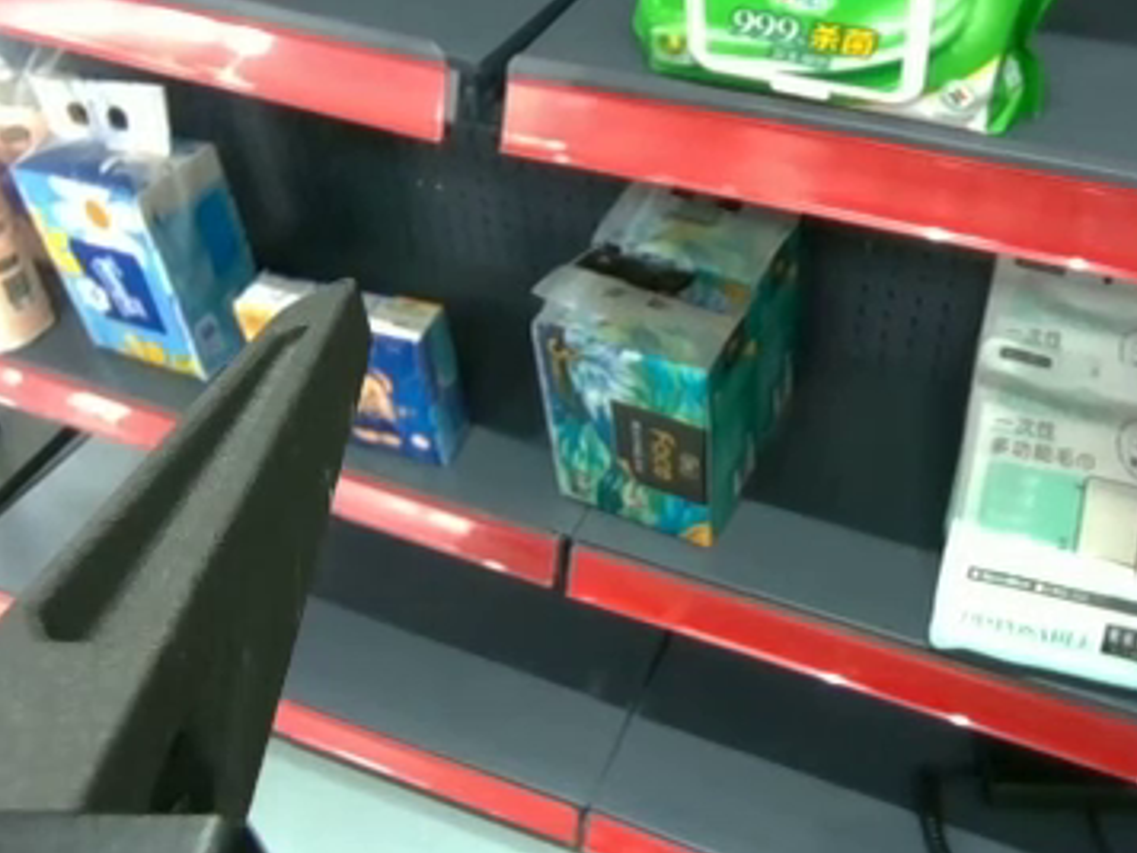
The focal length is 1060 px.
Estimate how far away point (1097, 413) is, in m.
0.754
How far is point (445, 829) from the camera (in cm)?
107.2
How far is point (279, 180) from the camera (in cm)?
95.2
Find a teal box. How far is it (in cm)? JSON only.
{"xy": [135, 215], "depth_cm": 78.4}
